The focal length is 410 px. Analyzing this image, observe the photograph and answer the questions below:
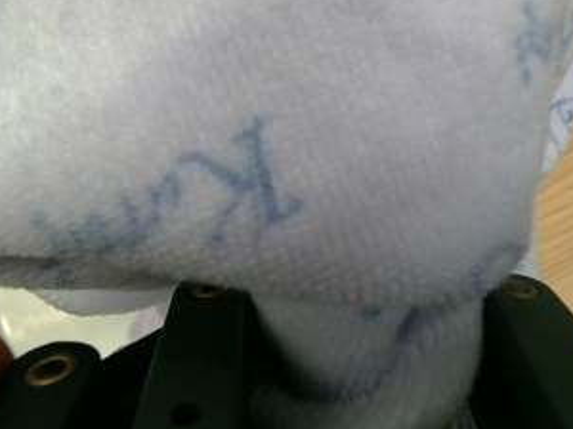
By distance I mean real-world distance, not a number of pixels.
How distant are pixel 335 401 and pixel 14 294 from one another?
27.4 centimetres

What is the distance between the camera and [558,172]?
0.878 ft

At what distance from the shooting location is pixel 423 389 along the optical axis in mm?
66

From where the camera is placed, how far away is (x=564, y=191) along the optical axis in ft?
0.867

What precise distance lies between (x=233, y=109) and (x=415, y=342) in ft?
0.151

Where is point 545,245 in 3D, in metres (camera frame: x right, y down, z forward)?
(0.166, 0.020, 0.260)

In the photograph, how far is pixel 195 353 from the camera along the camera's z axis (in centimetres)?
6.2

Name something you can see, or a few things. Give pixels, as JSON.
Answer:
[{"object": "white towel", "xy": [216, 132]}]

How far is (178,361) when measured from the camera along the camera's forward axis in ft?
0.198

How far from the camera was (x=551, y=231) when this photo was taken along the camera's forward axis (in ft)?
0.855

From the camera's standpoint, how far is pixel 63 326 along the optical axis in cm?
26.8

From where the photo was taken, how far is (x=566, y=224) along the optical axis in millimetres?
261

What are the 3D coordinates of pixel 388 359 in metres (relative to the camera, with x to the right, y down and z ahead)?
(0.017, 0.024, 0.067)
